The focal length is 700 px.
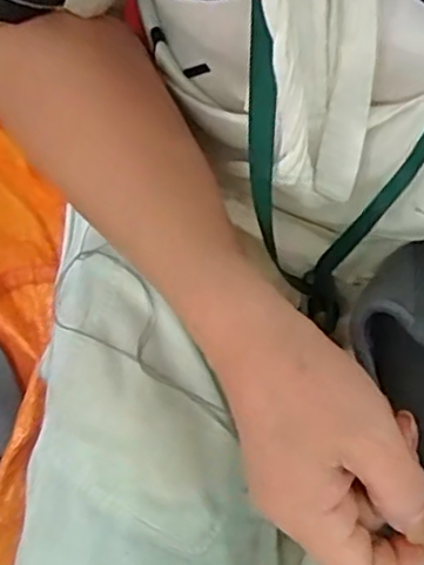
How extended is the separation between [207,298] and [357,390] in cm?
7.2

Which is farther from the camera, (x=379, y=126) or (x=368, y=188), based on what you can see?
(x=368, y=188)

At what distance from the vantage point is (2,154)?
76.2 cm

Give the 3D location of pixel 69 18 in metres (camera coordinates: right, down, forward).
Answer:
(-0.062, -0.114, 0.325)

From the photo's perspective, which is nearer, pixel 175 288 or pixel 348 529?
pixel 348 529

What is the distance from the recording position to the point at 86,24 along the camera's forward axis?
1.087 ft

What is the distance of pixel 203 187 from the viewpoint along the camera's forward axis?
0.32 metres

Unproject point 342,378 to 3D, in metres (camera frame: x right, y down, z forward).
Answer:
(0.052, 0.038, 0.272)

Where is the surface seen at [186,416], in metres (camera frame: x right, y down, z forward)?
(-0.014, 0.072, 0.368)

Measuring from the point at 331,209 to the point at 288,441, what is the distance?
11.9 cm

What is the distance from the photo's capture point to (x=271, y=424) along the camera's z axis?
0.888 feet

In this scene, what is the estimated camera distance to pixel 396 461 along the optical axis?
26.9 centimetres

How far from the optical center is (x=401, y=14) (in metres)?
0.24

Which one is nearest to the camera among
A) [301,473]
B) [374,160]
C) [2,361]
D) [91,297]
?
[301,473]

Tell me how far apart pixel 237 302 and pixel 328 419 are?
0.197ft

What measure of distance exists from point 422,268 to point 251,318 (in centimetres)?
12.2

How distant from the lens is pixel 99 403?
0.37 m

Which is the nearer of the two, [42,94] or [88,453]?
[42,94]

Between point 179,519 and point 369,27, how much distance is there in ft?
0.79

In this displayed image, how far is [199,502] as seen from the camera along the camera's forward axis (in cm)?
35.4

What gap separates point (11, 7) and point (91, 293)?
155 millimetres

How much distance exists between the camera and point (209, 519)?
1.166 ft

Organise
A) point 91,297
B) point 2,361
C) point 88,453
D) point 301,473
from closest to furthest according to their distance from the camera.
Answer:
point 301,473, point 88,453, point 91,297, point 2,361
